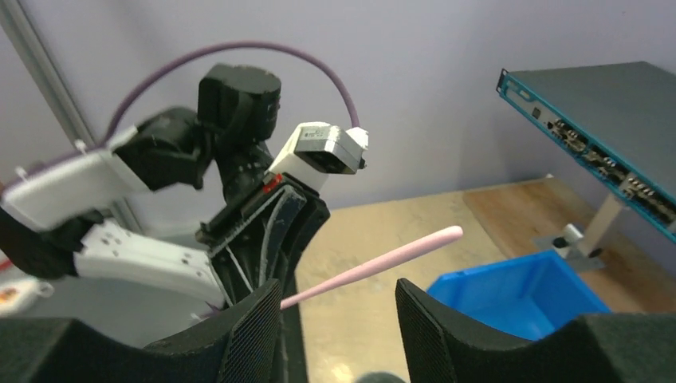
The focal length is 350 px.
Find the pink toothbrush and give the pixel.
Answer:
[383, 258]

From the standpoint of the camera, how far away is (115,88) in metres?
0.598

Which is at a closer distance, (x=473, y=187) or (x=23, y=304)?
(x=23, y=304)

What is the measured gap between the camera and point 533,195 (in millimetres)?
831

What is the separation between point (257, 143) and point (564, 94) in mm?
489

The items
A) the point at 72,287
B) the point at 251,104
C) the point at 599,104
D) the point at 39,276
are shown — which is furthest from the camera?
the point at 72,287

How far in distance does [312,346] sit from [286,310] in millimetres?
85

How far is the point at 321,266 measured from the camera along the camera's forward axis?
0.692 m

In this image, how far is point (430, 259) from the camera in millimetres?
698

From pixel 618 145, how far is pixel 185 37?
0.657m

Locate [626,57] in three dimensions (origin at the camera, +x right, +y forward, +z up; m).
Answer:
(0.566, 0.683, 0.277)

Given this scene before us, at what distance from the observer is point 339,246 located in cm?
73.2

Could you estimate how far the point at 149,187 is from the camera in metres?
0.342

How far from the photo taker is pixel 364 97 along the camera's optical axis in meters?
0.691

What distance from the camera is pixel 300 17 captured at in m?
0.580

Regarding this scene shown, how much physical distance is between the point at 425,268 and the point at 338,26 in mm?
476

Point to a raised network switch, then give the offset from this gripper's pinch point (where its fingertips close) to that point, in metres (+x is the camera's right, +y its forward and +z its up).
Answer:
(606, 120), offset (0.369, 0.332, 0.142)

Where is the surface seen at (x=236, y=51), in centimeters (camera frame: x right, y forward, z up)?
(-18.5, 59.3, 24.9)

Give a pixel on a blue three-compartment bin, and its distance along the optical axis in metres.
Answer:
(526, 295), 0.616 metres

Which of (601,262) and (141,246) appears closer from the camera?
(141,246)
